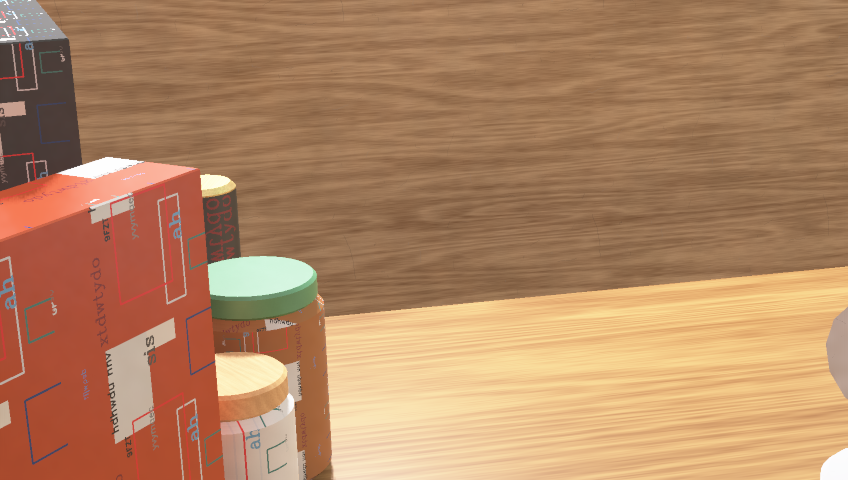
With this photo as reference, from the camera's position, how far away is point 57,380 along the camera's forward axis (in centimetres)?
55.5

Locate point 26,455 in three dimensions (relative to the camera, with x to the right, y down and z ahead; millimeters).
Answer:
(-165, 89, 544)

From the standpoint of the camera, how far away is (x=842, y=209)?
58.43 inches

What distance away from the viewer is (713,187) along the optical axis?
144.4 cm

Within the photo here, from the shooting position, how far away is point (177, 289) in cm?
61.7

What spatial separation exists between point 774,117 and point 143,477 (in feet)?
3.280

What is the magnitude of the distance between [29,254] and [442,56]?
33.44 inches

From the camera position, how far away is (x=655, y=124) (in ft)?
4.620

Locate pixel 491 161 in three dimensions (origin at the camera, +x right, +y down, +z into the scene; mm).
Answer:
(71, -83, 1383)

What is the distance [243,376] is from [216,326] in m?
0.061

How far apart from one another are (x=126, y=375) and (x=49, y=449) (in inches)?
2.05

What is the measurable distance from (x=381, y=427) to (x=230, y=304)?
17.3 cm

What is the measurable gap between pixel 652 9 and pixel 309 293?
72.2cm

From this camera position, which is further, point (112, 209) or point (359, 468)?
point (359, 468)

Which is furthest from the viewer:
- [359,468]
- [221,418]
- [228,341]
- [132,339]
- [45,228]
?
[359,468]

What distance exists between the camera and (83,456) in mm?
575

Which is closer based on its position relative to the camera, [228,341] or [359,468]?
[228,341]

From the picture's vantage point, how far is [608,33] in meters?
1.368

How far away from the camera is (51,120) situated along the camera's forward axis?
0.644 meters

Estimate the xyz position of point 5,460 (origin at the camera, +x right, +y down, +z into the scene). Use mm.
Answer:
(-170, 90, 534)

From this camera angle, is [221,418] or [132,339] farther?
[221,418]

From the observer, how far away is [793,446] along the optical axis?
0.835 metres

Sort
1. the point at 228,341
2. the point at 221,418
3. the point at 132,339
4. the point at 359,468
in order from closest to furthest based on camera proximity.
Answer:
the point at 132,339, the point at 221,418, the point at 228,341, the point at 359,468
